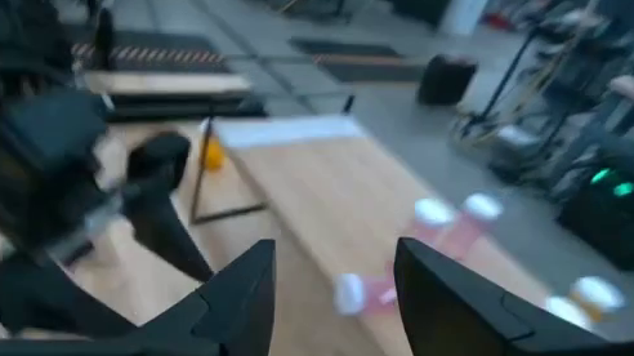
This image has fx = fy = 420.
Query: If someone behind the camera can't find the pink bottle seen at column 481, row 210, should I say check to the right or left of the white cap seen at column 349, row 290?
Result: right
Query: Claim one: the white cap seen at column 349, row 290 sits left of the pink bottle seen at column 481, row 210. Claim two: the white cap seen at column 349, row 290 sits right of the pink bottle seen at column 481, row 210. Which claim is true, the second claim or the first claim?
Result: the first claim
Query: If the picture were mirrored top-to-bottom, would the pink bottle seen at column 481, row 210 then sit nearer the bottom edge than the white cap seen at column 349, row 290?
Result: yes
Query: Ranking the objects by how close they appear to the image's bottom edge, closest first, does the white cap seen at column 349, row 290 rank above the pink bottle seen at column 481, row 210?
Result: yes
